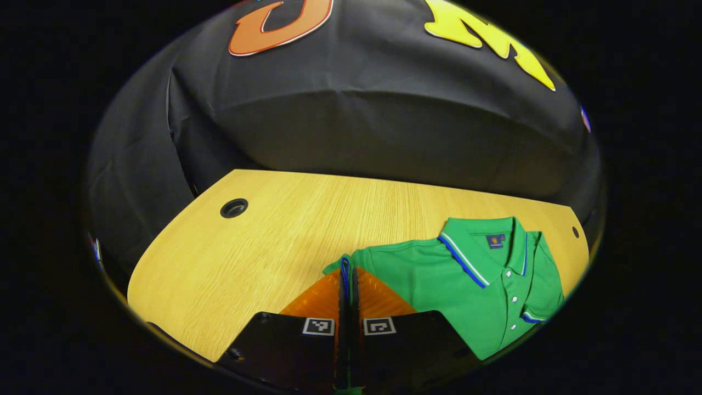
I'd like to know the distance between the point at column 373, row 209 and the point at column 378, row 178. Use inches. Tell me briefly.

Close to 4.3 inches.

distance from camera to the point at column 316, row 308? Use inches. Tell me briefly.

Looks like 3.3 inches.

Does the point at column 373, row 209 lie farther from the camera than the point at column 289, row 267? True or false?

true

